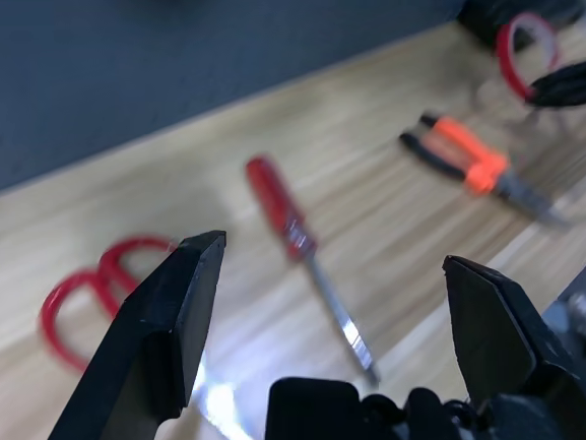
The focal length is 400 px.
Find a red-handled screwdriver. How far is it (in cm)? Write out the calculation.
Location: (285, 215)
Endpoints: (252, 159), (377, 374)
Apparent size = √((377 - 252)² + (374 - 159)²) = 249 px
Actual size ≈ 18.0 cm
Depth = focal length · actual size / apparent size = 400 · 18.0 / 249 = 28.9 cm
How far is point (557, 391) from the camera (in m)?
0.078
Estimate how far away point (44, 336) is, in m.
0.232
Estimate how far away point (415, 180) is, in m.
0.325
